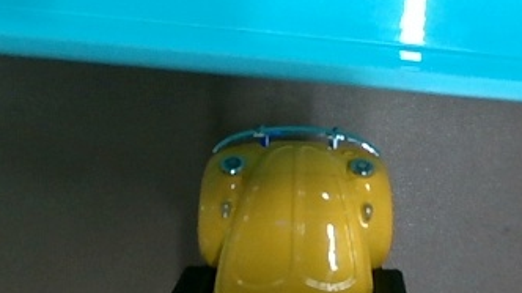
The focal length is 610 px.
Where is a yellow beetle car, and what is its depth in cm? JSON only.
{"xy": [296, 199], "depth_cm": 13.6}
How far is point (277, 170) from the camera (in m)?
0.14
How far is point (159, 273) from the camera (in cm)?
21.2
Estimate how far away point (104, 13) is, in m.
0.20
